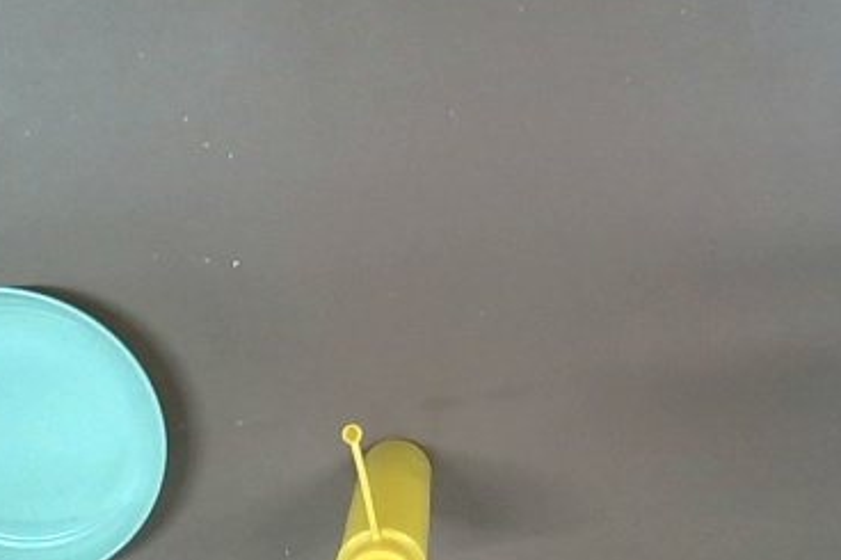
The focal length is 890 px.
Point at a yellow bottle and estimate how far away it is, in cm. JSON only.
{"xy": [385, 524], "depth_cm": 46.9}
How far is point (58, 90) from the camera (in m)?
0.542
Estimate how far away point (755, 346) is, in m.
0.600
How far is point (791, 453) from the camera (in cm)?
61.6
